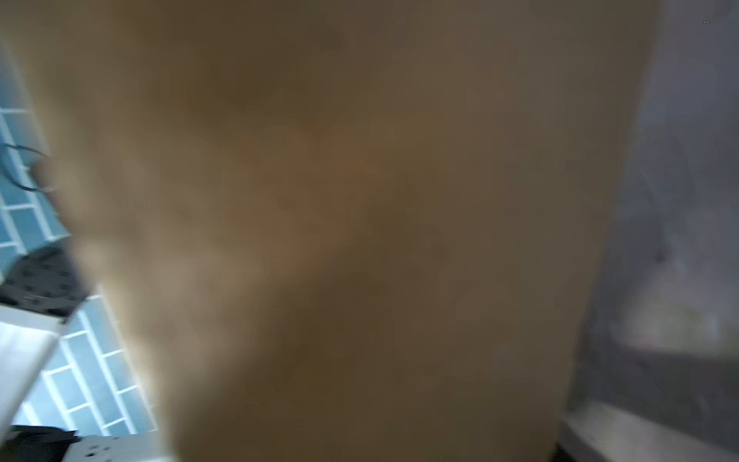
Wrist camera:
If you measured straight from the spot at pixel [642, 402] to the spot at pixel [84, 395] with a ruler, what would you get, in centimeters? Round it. 88cm
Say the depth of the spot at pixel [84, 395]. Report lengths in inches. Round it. 22in
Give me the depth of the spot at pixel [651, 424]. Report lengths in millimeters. 60mm
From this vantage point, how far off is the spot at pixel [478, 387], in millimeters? 65mm
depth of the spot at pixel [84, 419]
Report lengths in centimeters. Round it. 55cm
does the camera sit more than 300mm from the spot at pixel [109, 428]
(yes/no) yes
